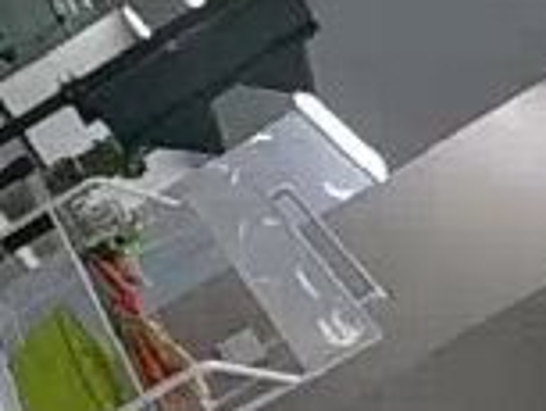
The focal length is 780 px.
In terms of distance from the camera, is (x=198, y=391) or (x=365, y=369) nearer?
(x=198, y=391)

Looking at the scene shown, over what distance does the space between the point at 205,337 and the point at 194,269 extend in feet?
0.850

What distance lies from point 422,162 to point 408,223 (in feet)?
0.872

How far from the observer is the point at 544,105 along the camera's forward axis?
2.794 meters

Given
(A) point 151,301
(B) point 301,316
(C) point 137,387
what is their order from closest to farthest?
(C) point 137,387, (B) point 301,316, (A) point 151,301

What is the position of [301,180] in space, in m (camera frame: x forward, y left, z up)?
(2.905, -0.088, 0.087)

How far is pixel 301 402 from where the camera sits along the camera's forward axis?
7.477 ft

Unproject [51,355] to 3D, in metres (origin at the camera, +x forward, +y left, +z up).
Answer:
(1.756, 0.520, -0.354)

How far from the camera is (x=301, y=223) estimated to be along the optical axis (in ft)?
8.460

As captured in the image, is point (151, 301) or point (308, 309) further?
point (151, 301)

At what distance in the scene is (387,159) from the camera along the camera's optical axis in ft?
17.702

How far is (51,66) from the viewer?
11.736m

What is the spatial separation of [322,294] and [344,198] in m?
0.871

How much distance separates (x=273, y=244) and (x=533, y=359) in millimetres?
973

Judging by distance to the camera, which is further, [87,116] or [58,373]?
[87,116]

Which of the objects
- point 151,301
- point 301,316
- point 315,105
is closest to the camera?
point 301,316

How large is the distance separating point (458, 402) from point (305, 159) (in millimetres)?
1014

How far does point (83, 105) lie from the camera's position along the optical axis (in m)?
2.393

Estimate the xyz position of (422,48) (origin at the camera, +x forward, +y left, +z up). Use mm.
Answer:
(4074, -702, 763)

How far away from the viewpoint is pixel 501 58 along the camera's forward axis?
348.7 centimetres

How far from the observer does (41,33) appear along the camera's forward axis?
38.154ft

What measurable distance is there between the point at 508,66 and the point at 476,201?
108.5cm

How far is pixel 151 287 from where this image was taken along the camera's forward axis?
8.653 ft
